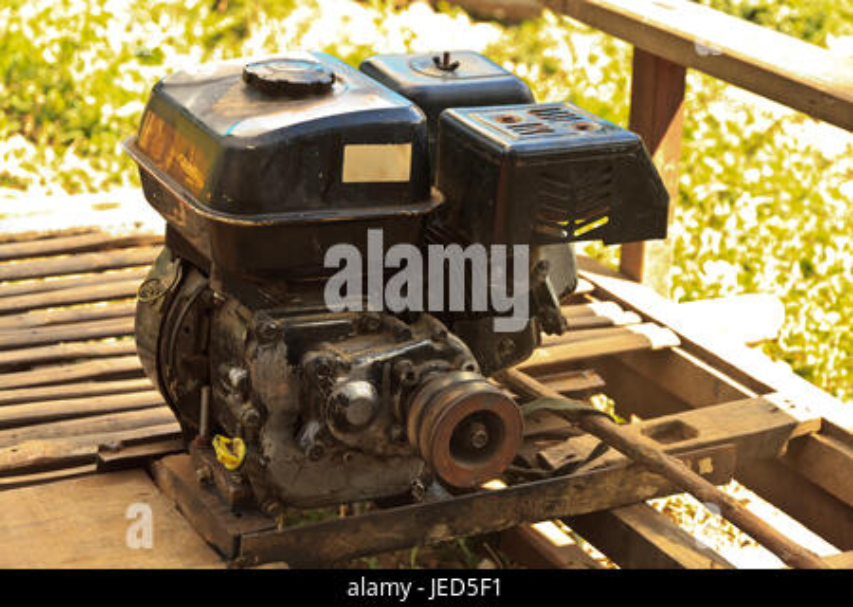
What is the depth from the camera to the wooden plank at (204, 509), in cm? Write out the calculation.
Edges: (154, 479), (256, 562)
Actual span across the view ≈ 25.6 cm
Span in pixels = √((256 − 154)² + (562 − 479)²) = 132 px
Focal length ≈ 1410 px
Depth = focal length × actual span / span in pixels = 1410 × 25.6 / 132 = 273.5 cm
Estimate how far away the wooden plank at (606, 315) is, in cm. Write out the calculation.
Edges: (567, 322), (639, 316)
Actual span across the view ≈ 20.4 cm
Span in pixels = √((639 − 567)² + (322 − 316)²) = 72 px
Depth = focal length × actual span / span in pixels = 1410 × 20.4 / 72 = 399.5 cm
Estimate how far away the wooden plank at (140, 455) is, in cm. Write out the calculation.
Edges: (96, 462), (185, 447)
Actual span across the view ≈ 19.4 cm
Span in pixels = √((185 − 96)² + (462 − 447)²) = 90 px
Depth = focal length × actual span / span in pixels = 1410 × 19.4 / 90 = 303.9 cm
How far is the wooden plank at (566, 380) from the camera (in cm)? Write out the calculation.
Edges: (544, 386), (603, 378)
Actual span across the view ≈ 15.1 cm
Span in pixels = √((603 − 544)² + (386 − 378)²) = 60 px
Depth = focal length × actual span / span in pixels = 1410 × 15.1 / 60 = 354.9 cm
